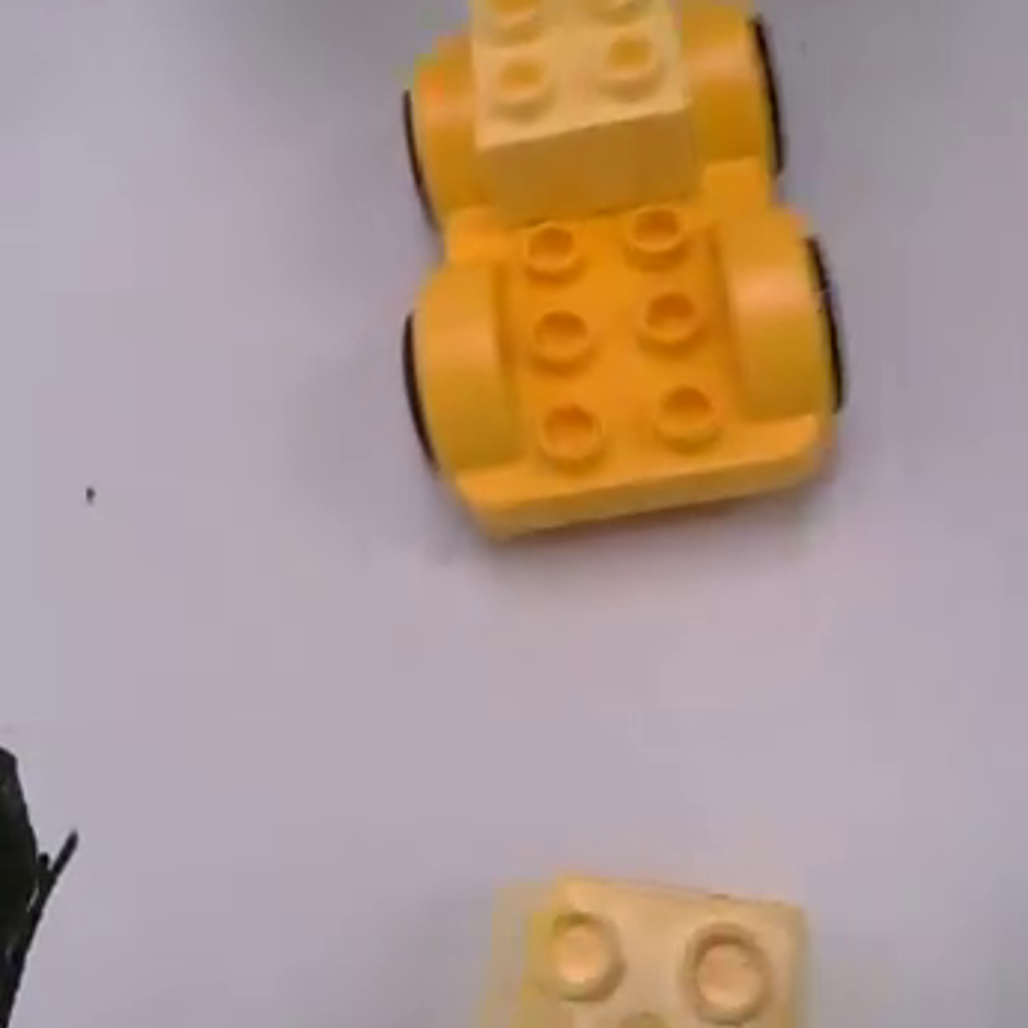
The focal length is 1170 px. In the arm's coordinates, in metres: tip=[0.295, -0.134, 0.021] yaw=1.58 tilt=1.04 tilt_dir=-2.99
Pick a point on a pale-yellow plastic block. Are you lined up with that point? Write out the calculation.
Pale-yellow plastic block: pixel (657, 987)
Spot straight below the gripper: (674, 899)
Error right in the image ≈ -0.002 m
Error up in the image ≈ -0.009 m
Image right, in the arm's axes = (cos(yaw), sin(yaw)) = (cos(1.58), sin(1.58)) = (-0.009, 1.000)
Image up, in the arm's axes = (-sin(yaw), cos(yaw)) = (-1.000, -0.009)
Move = error right × image right + error up × image up = -0.002 × (-0.009, 1.000) + (-0.009) × (-1.000, -0.009) = (0.009, -0.002) m
Goal = tip + move = (0.295, -0.134) + (0.009, -0.002) = (0.304, -0.136) m
Length of the move = √(0.009² + (-0.002)²) = 0.009 m
Lined up (within 0.02 m)? 0.009 < 0.02, so yes
